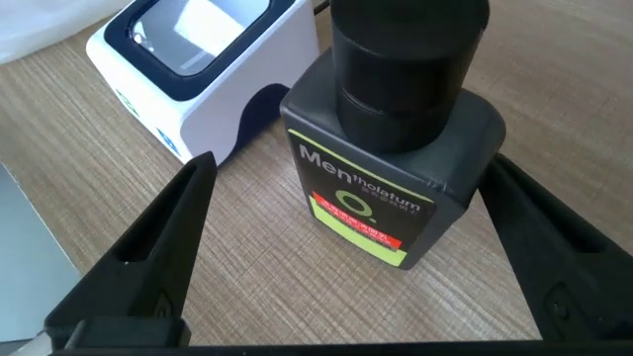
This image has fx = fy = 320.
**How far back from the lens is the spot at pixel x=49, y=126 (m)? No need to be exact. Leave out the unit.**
0.23

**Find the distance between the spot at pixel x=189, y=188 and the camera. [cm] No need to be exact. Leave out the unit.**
10

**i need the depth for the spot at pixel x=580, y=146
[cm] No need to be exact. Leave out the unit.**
20

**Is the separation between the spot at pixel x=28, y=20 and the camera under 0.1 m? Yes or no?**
no

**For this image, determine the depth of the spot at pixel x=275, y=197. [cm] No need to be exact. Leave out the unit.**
19

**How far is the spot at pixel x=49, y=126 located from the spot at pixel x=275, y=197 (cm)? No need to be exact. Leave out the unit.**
18

